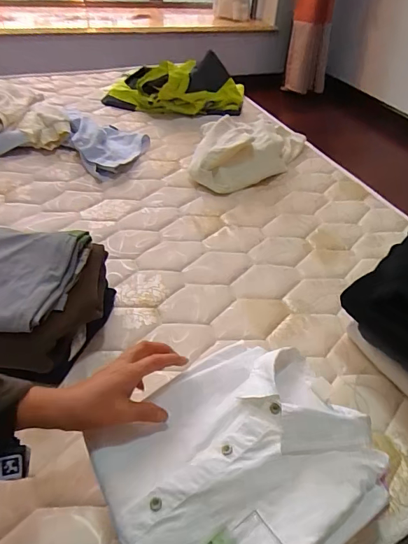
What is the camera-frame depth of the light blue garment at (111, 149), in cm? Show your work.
Opposite edges: (68, 118), (149, 144)
Real size across the line of sight ≈ 23.6 cm
Size in the image = sqrt((149 - 68)^2 + (144 - 118)^2) = 85 px
Focal length ≈ 400 px
Distance from the camera = focal length * real size / size in the image = 400 * 23.6 / 85 = 111.1 cm
